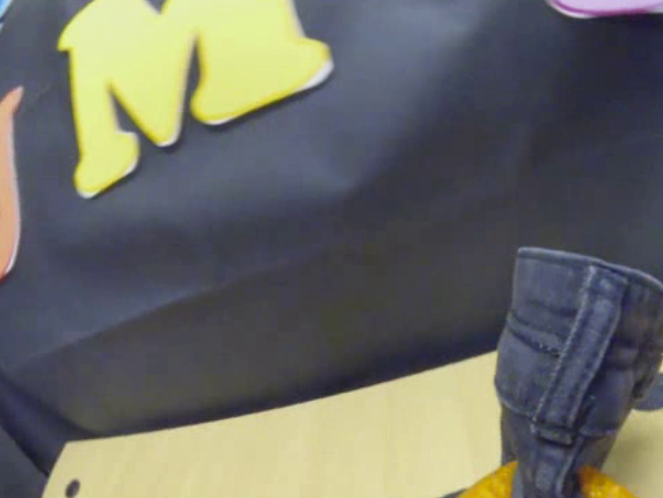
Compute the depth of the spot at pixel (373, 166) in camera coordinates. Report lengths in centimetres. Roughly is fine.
roughly 41 centimetres
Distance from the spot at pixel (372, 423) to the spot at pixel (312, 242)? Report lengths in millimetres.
roughly 209 millimetres
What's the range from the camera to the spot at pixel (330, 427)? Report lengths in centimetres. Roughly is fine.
roughly 43 centimetres
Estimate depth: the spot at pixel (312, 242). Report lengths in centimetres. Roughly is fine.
roughly 45 centimetres
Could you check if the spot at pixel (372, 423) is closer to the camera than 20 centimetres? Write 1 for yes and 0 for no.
0
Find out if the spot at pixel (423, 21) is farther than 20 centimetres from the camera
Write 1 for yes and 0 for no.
1
